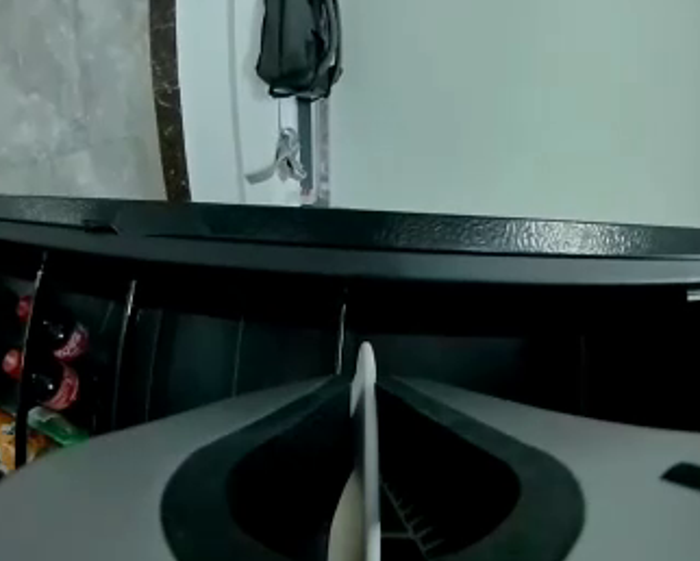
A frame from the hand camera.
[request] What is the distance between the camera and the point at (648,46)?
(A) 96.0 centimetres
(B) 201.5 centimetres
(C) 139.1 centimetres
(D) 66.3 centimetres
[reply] (D)
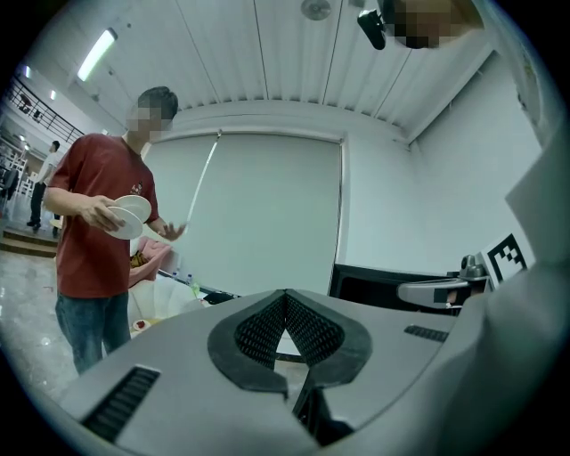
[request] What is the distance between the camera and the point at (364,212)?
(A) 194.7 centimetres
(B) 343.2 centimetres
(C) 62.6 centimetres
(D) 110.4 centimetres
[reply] (D)
